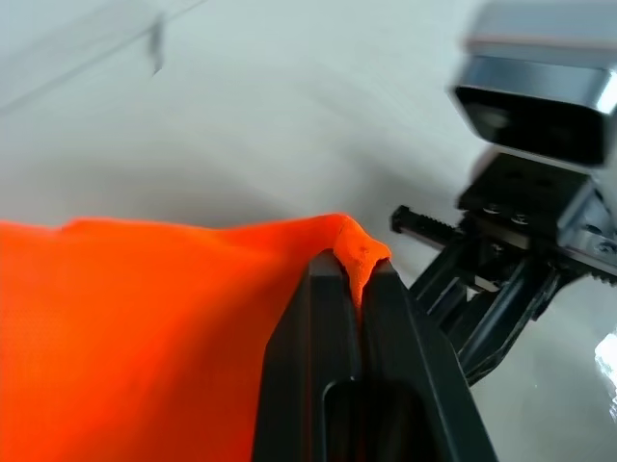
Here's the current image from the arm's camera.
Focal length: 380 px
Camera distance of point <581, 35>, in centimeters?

9.0 centimeters

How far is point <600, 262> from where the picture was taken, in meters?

0.132 meters

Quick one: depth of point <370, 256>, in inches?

3.1 inches

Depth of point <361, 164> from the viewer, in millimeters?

246 millimeters

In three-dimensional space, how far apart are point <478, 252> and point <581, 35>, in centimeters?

8.5 centimeters

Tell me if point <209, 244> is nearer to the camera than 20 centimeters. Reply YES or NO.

YES

